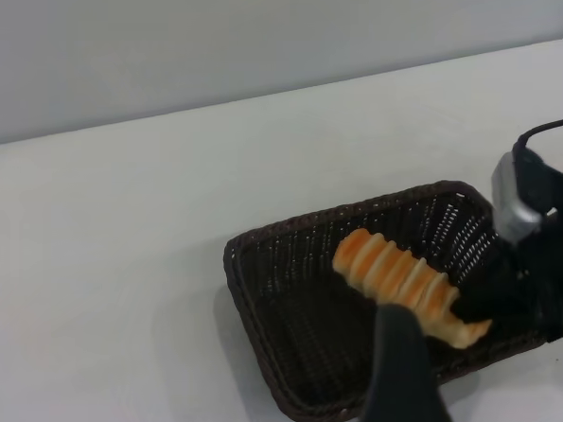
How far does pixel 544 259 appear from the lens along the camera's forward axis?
430 millimetres

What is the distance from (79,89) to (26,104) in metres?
0.066

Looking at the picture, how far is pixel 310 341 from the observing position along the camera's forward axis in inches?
23.56

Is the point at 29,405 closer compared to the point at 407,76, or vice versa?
the point at 29,405

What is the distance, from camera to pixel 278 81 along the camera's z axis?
84.9 cm

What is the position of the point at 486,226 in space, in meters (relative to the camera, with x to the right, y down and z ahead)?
(0.219, 0.017, 0.616)

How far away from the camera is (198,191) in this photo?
72.7 cm

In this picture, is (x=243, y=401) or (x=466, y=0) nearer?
(x=243, y=401)

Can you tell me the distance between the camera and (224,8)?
71.6 centimetres

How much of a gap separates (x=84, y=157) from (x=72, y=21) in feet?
0.552

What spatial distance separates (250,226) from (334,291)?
0.135 meters

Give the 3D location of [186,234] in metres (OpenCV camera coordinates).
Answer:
(-0.111, 0.027, 0.685)

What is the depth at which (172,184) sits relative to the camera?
2.394 feet

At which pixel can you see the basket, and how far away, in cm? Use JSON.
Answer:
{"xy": [271, 359], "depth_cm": 50.1}

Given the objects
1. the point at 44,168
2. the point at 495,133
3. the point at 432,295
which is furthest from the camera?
the point at 495,133

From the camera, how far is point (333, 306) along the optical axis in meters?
0.626

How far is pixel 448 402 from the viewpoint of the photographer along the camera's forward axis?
58.5 centimetres

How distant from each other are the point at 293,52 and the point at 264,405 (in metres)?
0.481
